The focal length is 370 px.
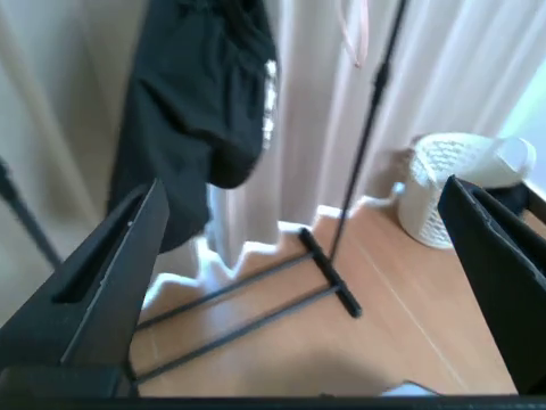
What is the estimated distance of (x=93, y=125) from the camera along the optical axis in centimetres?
81.3

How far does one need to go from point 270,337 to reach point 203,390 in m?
0.264

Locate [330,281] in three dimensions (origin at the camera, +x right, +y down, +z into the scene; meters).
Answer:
(0.214, 0.287, 1.385)

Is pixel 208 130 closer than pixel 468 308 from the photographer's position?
Yes

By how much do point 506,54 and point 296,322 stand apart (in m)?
1.203

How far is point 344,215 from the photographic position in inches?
45.24

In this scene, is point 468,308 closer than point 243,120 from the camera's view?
No

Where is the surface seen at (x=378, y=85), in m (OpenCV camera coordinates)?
(0.230, -0.261, 0.810)

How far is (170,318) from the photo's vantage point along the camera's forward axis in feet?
4.204

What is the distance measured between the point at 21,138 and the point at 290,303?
37.22 inches

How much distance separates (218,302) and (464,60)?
1176 mm

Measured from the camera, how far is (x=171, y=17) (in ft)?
1.418

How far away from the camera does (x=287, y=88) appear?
1.023 metres

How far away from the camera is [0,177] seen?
0.548 metres

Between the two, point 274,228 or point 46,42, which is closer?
point 46,42

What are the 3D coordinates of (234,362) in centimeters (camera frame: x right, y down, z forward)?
(-12.2, 50.5, 118.9)

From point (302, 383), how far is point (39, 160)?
954mm

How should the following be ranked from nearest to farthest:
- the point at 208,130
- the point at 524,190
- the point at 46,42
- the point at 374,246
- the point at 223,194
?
the point at 208,130 → the point at 46,42 → the point at 223,194 → the point at 524,190 → the point at 374,246

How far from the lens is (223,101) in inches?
21.48

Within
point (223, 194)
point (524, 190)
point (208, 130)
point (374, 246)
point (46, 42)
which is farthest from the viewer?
point (374, 246)

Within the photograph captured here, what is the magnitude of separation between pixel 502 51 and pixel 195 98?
4.111 feet

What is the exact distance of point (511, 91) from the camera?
58.85 inches

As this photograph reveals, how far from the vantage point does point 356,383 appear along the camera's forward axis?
116.3cm
